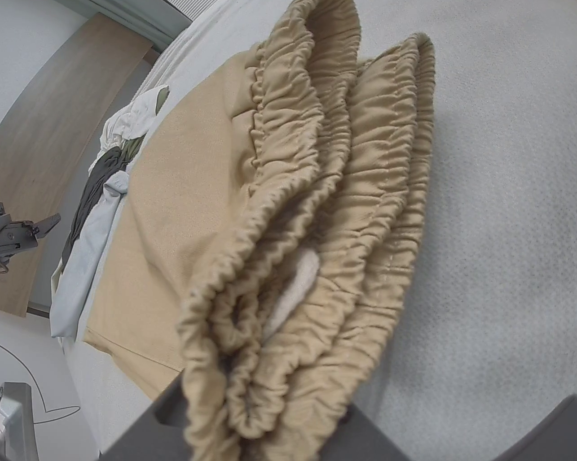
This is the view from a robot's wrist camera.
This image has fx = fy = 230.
1. The spot at pixel (410, 320) nearer to the lens than the spot at pixel (218, 50)? Answer yes or no.
Yes.
2. What depth would a depth sensor at the camera report for the spot at pixel (96, 178)? Give it in m. Round it.
0.41 m.
3. Give me the range from the camera to the spot at pixel (442, 218). Give it in m. Round it.
0.07 m.
4. What's the distance to the spot at pixel (458, 148) from the camera position? Give it in m. Round it.
0.07 m.
5. Which is closer to the camera if you compare the spot at pixel (158, 41) and the spot at pixel (376, 25)?
The spot at pixel (376, 25).
6. Roughly how far is the spot at pixel (410, 320) from the spot at pixel (158, 41) in the actual scene? Give it in m. Round it.
1.57 m.
